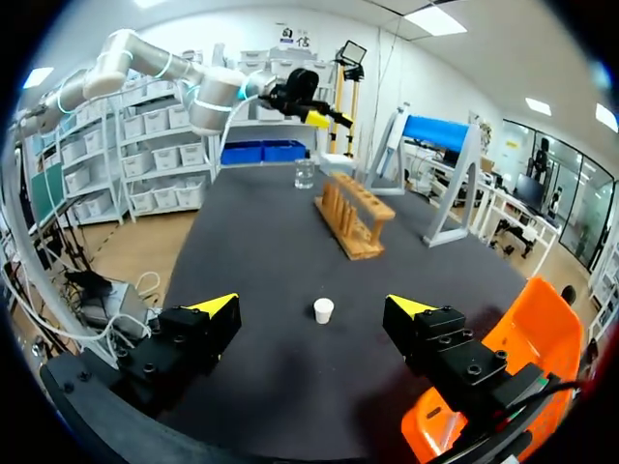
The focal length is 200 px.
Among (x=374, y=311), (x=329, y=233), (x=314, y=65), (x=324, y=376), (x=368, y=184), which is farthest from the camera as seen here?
(x=314, y=65)

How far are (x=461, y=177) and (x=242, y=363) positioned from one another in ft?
1.512

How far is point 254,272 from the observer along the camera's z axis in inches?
11.64

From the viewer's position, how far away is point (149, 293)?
100.4 centimetres

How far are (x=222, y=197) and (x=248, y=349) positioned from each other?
0.450 metres

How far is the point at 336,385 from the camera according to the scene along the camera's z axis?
15.6 cm

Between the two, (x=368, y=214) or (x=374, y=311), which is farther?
(x=368, y=214)

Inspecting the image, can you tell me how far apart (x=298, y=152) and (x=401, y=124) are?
5.164 feet

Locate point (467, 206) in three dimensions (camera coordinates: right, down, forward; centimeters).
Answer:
(36.8, -4.8, 38.7)

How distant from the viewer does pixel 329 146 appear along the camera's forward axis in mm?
2001

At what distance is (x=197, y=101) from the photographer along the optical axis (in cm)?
34.6

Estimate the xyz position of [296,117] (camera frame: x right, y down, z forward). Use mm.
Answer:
(-172, -1077, 1813)

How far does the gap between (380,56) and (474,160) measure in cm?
290.9

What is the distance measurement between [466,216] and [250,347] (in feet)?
1.694

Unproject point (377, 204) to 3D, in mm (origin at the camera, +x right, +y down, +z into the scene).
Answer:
(111, -38, 343)

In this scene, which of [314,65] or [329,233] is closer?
[329,233]

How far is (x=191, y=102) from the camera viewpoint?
352 mm

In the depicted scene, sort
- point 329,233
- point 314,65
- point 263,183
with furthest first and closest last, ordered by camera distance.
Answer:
point 314,65 → point 263,183 → point 329,233

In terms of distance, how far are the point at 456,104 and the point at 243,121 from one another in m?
3.796

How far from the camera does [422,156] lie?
6.710ft

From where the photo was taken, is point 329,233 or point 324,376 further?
point 329,233

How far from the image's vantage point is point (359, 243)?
35.7cm

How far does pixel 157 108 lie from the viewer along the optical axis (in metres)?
1.568
